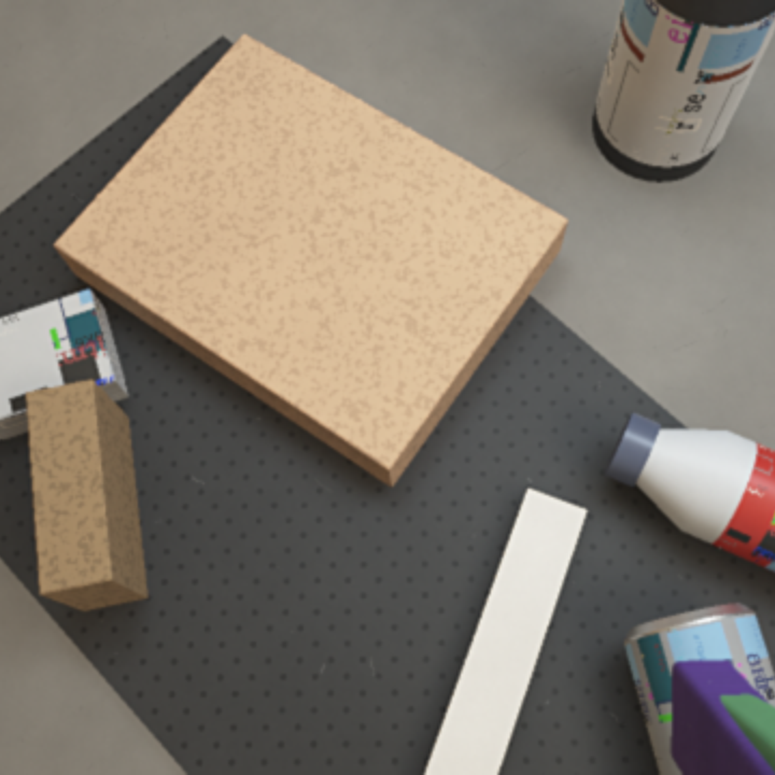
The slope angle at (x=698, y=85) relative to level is 90 degrees.
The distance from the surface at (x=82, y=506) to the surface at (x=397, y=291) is 16 cm.
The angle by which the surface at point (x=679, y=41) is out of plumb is 0 degrees.
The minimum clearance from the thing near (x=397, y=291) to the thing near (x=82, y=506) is 4 cm.
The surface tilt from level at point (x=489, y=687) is 0 degrees.
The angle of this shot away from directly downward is 20 degrees.
